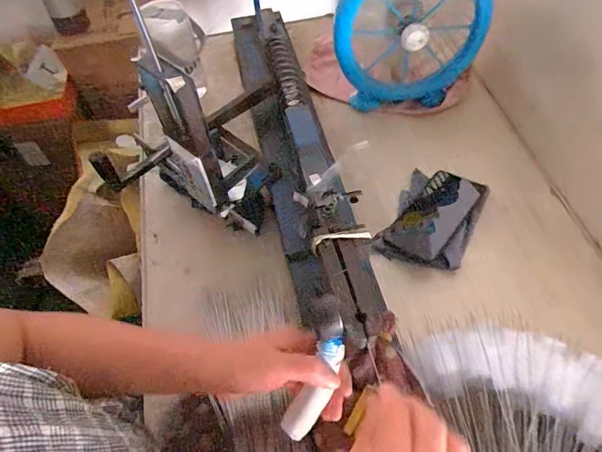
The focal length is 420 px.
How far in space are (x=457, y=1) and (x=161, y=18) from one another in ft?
1.571

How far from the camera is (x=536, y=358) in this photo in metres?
0.386

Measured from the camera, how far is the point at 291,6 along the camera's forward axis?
1373 millimetres

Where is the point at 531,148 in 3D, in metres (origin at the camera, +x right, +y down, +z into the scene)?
(0.353, -0.119, 0.644)

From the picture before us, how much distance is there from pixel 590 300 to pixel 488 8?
441mm

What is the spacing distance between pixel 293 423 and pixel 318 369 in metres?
0.067

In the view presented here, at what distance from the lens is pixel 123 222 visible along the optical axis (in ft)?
2.418

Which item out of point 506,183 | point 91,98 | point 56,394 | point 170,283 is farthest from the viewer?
point 91,98

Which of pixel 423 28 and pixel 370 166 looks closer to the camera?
pixel 423 28

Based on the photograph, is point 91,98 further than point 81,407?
Yes

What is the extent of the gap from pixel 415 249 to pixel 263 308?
0.721 feet

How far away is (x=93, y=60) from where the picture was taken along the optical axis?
107.2cm

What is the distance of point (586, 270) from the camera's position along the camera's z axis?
575 millimetres

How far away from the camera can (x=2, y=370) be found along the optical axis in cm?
25.5

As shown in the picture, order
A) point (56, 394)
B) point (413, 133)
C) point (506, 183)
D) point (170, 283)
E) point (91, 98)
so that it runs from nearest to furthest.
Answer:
point (56, 394) < point (170, 283) < point (506, 183) < point (413, 133) < point (91, 98)

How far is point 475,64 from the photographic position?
700 millimetres

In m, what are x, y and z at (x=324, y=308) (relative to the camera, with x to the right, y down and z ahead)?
(0.021, 0.073, 0.372)

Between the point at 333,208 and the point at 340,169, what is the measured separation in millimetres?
41

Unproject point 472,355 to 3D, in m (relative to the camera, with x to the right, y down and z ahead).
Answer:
(0.170, 0.129, 0.419)

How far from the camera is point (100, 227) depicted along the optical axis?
71.7 cm

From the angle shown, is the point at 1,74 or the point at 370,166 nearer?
the point at 370,166

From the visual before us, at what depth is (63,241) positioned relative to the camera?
0.686 m

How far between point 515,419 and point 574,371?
7.3cm
